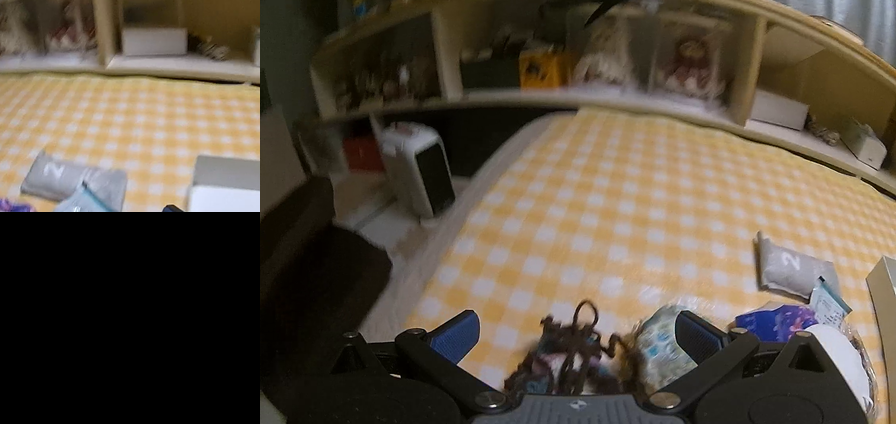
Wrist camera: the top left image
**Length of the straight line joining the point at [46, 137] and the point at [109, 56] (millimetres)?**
300 mm.

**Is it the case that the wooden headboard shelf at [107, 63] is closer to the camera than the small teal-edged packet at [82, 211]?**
No.

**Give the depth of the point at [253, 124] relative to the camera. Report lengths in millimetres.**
470 mm.

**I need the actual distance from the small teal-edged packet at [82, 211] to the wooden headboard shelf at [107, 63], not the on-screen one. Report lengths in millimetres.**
422 mm.

